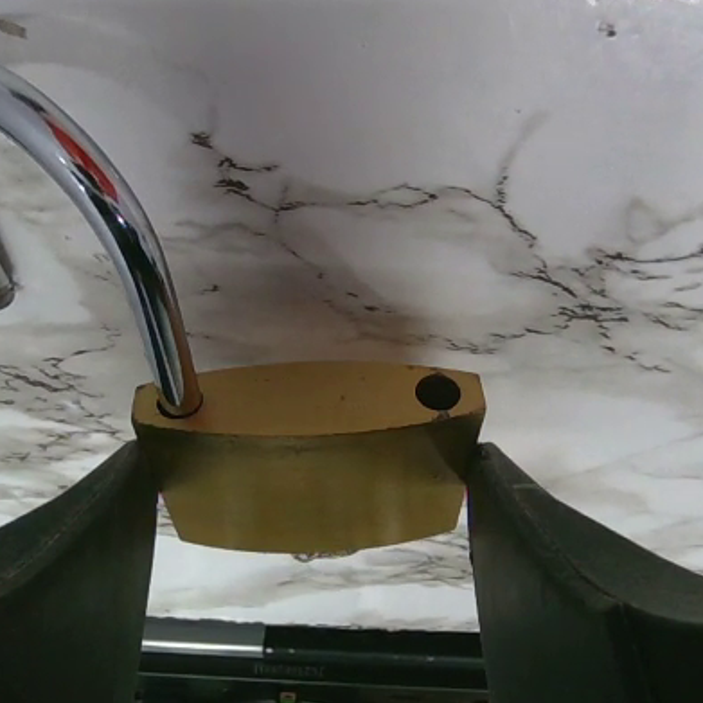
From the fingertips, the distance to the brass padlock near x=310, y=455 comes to 2 cm.
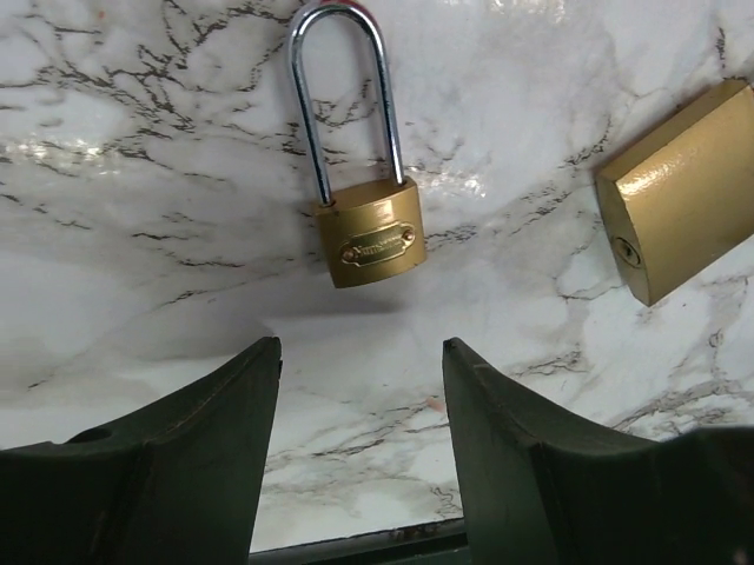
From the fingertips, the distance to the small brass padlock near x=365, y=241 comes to 4 cm.
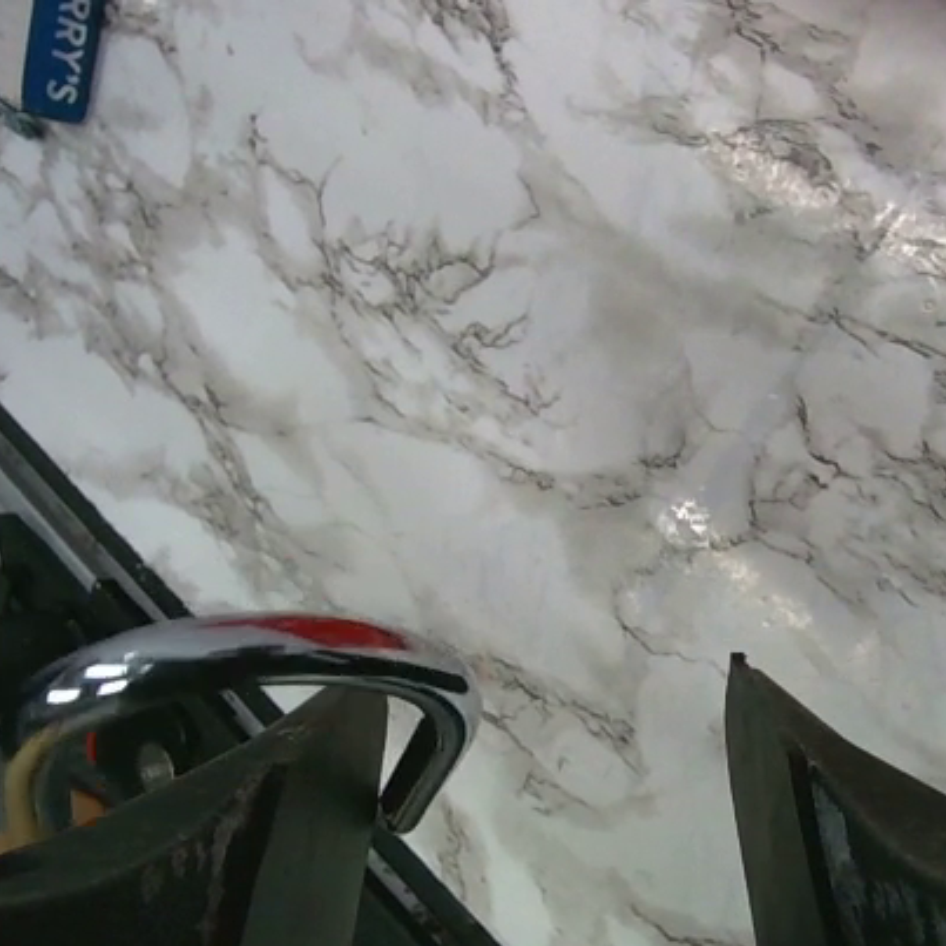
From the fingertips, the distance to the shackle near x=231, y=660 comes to 6 cm.
